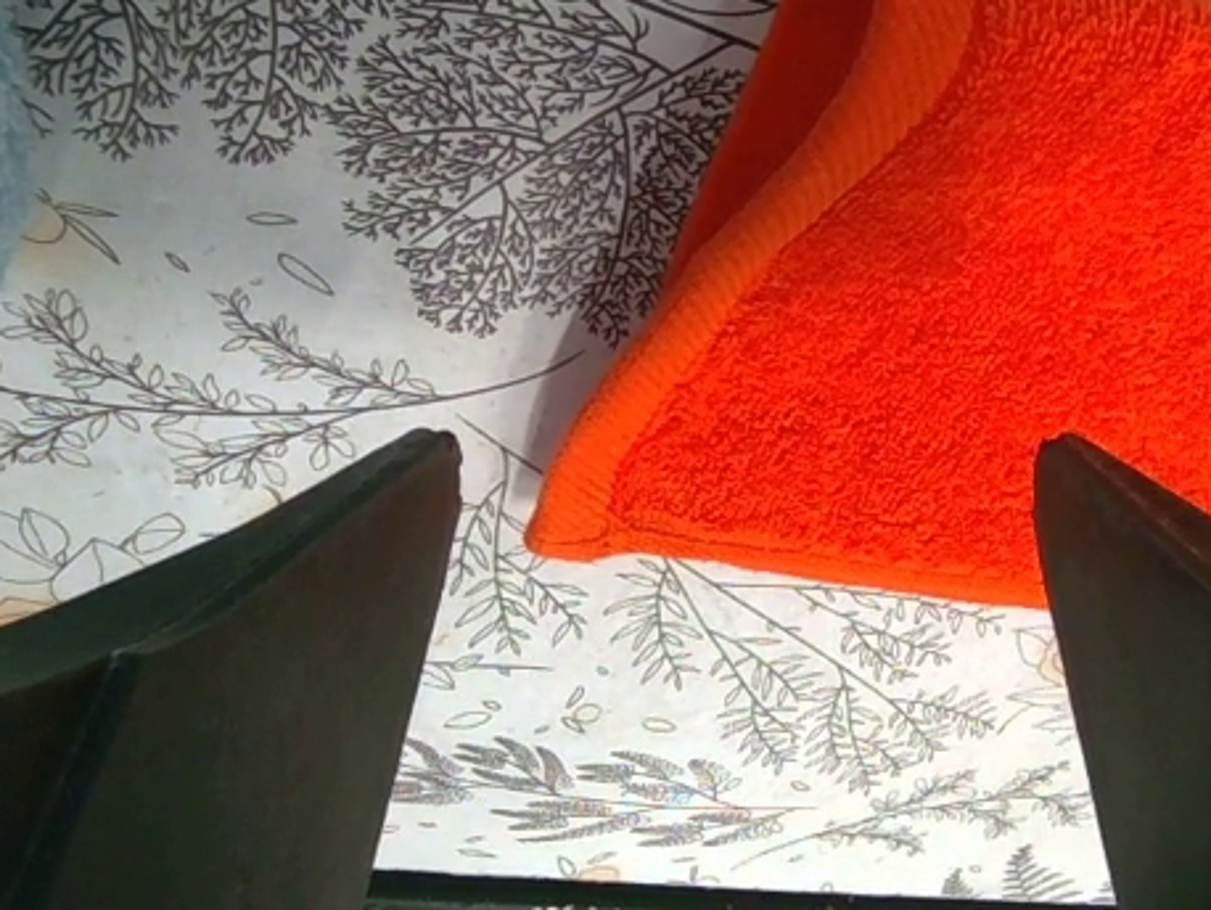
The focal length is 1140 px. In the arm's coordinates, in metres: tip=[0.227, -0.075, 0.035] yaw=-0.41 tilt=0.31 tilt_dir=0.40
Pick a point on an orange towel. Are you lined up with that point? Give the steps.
Orange towel: pixel (1082, 210)
Going straight down, the gripper lands at: (709, 336)
Error right in the picture ~ 0.056 m
Error up in the picture ~ 0.016 m
Picture right, in the arm's axes = (cos(yaw), sin(yaw)) = (cos(-0.41), sin(-0.41)) = (0.917, -0.399)
Picture up, in the arm's axes = (-sin(yaw), cos(yaw)) = (0.399, 0.917)
Move = error right * picture right + error up * picture up = 0.056 * (0.917, -0.399) + 0.016 * (0.399, 0.917) = (0.058, -0.008) m
New position = tip + move = (0.227, -0.075) + (0.058, -0.008) = (0.285, -0.083) m
Distance to move = sqrt(0.058**2 + (-0.008)**2) = 0.059 m
Lined up (within 0.02 m)? 0.059 >= 0.02, so no
